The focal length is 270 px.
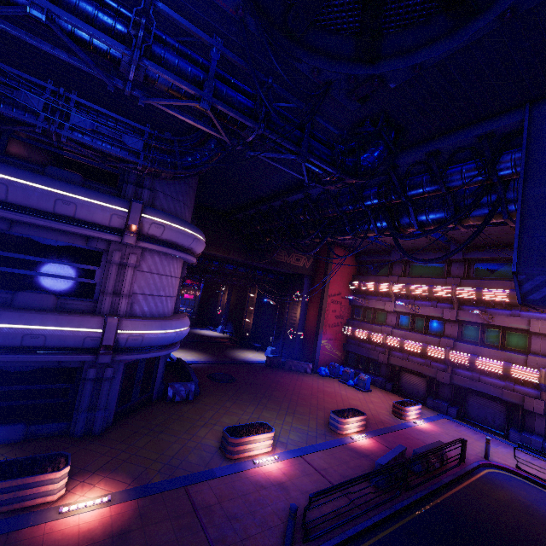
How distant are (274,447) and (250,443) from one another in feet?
5.28

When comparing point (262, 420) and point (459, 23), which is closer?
point (459, 23)

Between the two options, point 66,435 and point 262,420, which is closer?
point 66,435

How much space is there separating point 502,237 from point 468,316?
19.3 ft

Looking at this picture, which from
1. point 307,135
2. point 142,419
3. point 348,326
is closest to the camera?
point 307,135

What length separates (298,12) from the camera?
5.15 meters

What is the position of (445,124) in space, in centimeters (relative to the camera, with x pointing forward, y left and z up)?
(855, -541, 466)

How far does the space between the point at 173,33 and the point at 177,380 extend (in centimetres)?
1778

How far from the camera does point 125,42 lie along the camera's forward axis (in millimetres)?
4555

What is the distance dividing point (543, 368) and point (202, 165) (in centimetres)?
2191

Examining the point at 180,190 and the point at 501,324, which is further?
the point at 501,324

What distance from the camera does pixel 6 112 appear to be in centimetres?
695

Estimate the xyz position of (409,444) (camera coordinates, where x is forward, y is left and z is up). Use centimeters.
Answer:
(1443, -719, -904)

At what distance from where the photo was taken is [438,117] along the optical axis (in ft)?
27.3

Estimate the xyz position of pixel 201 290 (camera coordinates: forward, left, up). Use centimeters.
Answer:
(5250, 1370, -336)

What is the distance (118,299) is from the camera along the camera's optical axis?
11258 mm

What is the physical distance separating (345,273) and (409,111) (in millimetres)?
20866

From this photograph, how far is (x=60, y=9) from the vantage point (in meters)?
3.96

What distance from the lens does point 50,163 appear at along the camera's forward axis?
10.3 m

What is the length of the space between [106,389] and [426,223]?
15.0m

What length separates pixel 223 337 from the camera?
37.2m

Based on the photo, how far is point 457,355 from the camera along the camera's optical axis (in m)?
19.5

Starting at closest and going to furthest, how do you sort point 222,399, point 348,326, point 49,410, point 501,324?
point 49,410 → point 222,399 → point 501,324 → point 348,326
